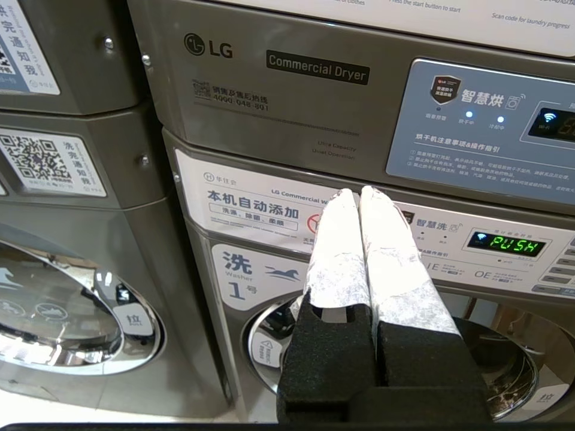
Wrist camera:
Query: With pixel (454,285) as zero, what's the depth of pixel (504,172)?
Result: -12.0 centimeters
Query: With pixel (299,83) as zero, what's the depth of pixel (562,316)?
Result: 14.1 centimeters
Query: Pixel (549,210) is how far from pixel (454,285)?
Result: 13.8 centimeters
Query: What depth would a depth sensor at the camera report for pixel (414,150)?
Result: 30.6 centimeters
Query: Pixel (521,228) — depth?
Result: 34.2 centimeters
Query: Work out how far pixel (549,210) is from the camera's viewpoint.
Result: 32.0 centimeters
